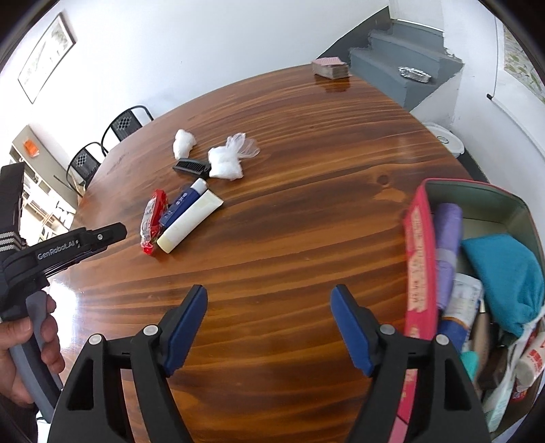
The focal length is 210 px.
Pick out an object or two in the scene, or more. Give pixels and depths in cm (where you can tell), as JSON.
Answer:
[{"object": "pink tin", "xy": [421, 259], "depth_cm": 13.6}, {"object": "purple roll", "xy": [448, 238], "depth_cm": 13.7}, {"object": "teal cloth", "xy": [504, 269]}]

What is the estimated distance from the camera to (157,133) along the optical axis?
1.741ft

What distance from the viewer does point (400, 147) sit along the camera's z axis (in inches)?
9.76

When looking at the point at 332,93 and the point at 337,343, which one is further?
the point at 332,93

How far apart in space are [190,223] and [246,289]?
4.52 inches

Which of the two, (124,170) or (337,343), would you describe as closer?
(337,343)

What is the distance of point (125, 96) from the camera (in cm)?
137.5

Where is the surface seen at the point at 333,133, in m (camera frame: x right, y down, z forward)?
(0.103, -0.159, 0.296)

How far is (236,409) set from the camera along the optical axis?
14.2cm

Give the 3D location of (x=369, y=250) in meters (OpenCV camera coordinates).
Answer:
(0.099, 0.017, 0.190)

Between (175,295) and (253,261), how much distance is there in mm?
104

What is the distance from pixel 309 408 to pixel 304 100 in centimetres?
50.4

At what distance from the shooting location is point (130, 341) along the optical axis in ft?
0.205

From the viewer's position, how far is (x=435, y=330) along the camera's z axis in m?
0.090

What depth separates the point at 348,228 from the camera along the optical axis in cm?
20.8

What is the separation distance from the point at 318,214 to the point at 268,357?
15.6cm

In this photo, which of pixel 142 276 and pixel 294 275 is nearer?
pixel 294 275

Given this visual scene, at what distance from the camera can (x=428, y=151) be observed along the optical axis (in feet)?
0.755
